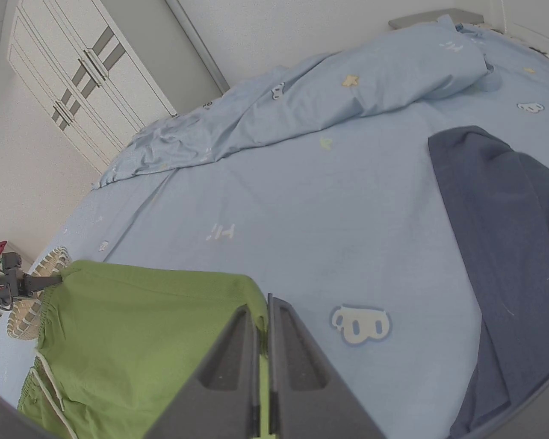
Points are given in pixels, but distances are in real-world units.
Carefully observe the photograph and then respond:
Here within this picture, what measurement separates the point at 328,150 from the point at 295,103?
0.491 feet

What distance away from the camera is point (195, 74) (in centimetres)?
120.8

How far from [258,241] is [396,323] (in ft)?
0.607

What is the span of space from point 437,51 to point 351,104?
214mm

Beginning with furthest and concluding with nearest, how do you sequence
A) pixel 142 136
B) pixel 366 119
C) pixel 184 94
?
1. pixel 184 94
2. pixel 142 136
3. pixel 366 119

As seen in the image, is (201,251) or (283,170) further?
(283,170)

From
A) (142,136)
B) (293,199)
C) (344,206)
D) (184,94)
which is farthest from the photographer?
(184,94)

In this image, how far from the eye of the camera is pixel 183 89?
112.5 centimetres

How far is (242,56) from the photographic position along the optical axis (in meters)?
1.212

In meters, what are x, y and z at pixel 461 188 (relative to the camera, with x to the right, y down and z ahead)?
(0.197, -0.026, 0.192)

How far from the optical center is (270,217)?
0.311 meters

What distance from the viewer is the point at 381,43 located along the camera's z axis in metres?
0.385

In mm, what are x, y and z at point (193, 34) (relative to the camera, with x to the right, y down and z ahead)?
(-531, -1221, 1107)

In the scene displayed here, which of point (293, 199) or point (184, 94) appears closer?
point (293, 199)

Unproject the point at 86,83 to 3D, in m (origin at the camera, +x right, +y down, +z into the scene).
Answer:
(-1.271, -0.889, 1.007)

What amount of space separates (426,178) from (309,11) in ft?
4.203

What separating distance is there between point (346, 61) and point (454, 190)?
0.372 meters

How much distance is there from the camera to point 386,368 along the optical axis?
0.495 ft

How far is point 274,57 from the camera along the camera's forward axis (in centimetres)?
117.5

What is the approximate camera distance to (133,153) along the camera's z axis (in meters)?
0.747

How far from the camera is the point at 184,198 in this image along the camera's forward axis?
45.4cm

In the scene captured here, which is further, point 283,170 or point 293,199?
point 283,170

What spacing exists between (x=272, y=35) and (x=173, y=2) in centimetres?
71.3
